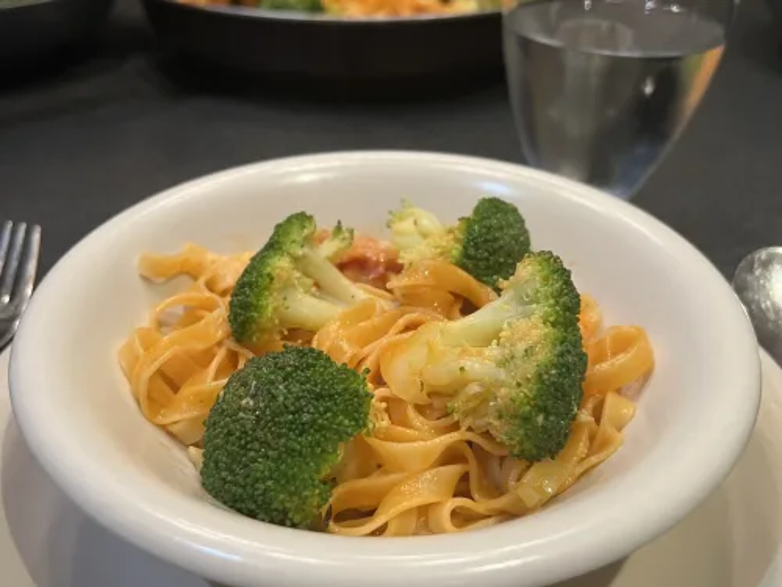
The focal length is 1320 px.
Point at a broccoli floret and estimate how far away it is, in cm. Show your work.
Location: (507, 360)
Endpoints: (391, 388), (577, 316)
Size in pixels = sqrt((577 - 391)^2 + (388 - 316)^2) = 199 px
Real size ≈ 4.7 cm
Depth = focal length * real size / size in pixels = 1320 * 4.7 / 199 = 31.2 cm
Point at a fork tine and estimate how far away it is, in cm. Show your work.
Location: (27, 268)
Endpoints: (17, 312), (36, 224)
Size in pixels = sqrt((36 - 17)^2 + (312 - 224)^2) = 90 px
Real size ≈ 2.7 cm
Depth = focal length * real size / size in pixels = 1320 * 2.7 / 90 = 39.6 cm
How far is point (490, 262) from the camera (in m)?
0.355
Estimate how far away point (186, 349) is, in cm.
34.8
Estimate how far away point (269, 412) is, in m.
0.296
